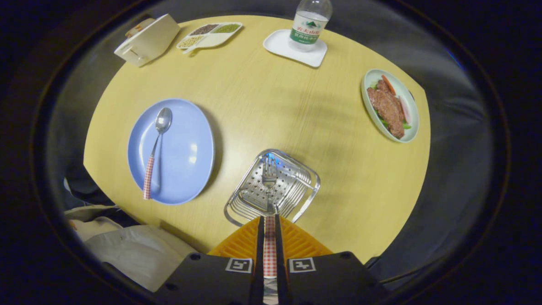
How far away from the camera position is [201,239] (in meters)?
0.258

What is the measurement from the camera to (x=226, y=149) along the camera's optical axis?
10.74 inches

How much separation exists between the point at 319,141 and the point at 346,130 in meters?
0.068

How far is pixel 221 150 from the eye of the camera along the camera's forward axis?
27.2 centimetres

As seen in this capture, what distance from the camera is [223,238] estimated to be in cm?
25.9

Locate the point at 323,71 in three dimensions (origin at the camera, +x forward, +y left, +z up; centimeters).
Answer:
(27.8, -11.6, 21.1)

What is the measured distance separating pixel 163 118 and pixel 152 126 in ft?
0.122

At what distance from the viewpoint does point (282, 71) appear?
10.85 inches

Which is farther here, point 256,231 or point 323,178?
point 323,178

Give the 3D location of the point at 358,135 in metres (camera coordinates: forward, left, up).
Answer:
(0.281, -0.186, 0.045)

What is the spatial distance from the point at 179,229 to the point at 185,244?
1.76 inches

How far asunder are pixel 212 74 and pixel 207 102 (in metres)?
0.077

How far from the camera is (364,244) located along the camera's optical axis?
0.889 ft

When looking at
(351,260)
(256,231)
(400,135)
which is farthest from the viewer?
(400,135)

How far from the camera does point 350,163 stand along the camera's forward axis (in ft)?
0.920

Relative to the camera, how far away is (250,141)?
0.903 feet

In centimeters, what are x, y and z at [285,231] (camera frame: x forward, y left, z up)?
(11.0, -1.2, -7.7)

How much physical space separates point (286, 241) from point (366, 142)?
0.290 meters

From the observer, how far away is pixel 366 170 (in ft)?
0.923

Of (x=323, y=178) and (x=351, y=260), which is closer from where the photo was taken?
(x=351, y=260)

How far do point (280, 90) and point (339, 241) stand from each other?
41.1cm

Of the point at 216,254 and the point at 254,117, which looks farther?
the point at 254,117

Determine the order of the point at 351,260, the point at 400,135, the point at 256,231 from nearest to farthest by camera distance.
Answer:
the point at 351,260 < the point at 256,231 < the point at 400,135
